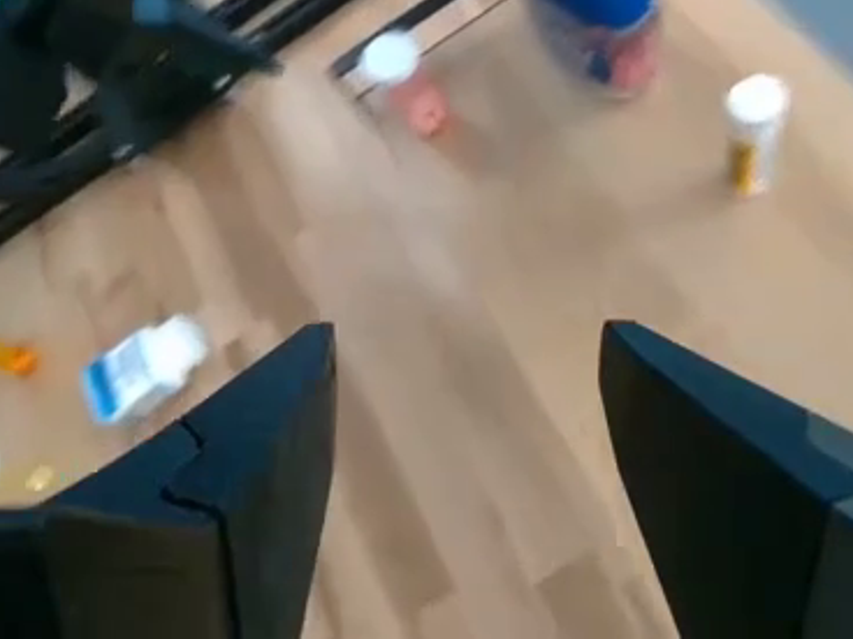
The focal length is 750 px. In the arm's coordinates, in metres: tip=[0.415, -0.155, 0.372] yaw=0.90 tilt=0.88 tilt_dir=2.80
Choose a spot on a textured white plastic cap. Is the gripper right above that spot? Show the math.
Textured white plastic cap: pixel (390, 56)
Where the gripper would land: (672, 527)
Error right in the picture ≈ -0.082 m
Error up in the picture ≈ 0.192 m
Picture right, in the arm's axes = (cos(yaw), sin(yaw)) = (cos(0.90), sin(0.90)) = (0.622, 0.783)
Picture up, in the arm's axes = (-sin(yaw), cos(yaw)) = (-0.783, 0.622)
Move = error right * picture right + error up * picture up = -0.082 * (0.622, 0.783) + 0.192 * (-0.783, 0.622) = (-0.201, 0.055) m
Goal = tip + move = (0.415, -0.155) + (-0.201, 0.055) = (0.214, -0.100) m
Length of the move = sqrt((-0.201)^2 + 0.055^2) = 0.208 m
Lined up (within 0.02 m)? 0.208 >= 0.02, so no
